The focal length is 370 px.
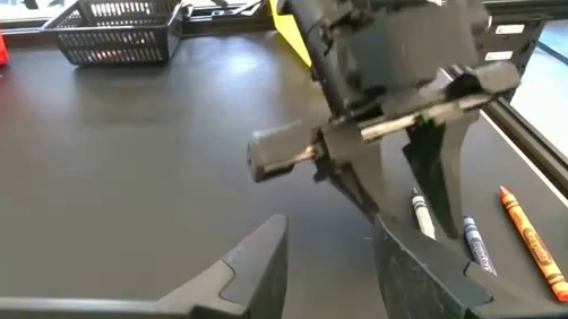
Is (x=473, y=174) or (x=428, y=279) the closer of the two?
(x=428, y=279)

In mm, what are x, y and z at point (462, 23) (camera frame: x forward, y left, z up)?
(166, -81, 62)

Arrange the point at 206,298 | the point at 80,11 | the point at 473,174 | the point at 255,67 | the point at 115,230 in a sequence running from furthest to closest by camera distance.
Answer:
the point at 80,11
the point at 255,67
the point at 473,174
the point at 115,230
the point at 206,298

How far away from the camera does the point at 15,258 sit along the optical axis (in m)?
0.25

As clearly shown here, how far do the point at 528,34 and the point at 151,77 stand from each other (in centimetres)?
58.8

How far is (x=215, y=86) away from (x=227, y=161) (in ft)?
0.45

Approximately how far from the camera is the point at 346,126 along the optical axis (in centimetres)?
20.6

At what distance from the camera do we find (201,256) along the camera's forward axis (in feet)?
0.80

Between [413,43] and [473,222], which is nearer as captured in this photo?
[413,43]

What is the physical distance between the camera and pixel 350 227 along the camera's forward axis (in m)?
0.26

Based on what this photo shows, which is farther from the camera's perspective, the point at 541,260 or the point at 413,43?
the point at 541,260

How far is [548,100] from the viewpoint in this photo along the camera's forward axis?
1.95 m

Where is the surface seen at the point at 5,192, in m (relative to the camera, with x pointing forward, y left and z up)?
(0.299, 0.230, -0.028)

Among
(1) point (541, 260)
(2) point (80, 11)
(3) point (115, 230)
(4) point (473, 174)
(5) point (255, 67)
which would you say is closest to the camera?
(1) point (541, 260)

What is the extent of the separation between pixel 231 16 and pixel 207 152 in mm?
290

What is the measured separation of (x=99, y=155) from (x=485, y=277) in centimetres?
33.9

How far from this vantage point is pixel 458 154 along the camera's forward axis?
8.61 inches

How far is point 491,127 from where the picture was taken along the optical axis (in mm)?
349

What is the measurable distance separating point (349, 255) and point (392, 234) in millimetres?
163

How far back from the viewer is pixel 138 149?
1.108 ft

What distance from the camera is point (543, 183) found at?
0.29 metres

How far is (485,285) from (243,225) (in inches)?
8.42

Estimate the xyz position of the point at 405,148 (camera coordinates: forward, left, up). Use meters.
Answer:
(0.252, -0.084, 0.007)
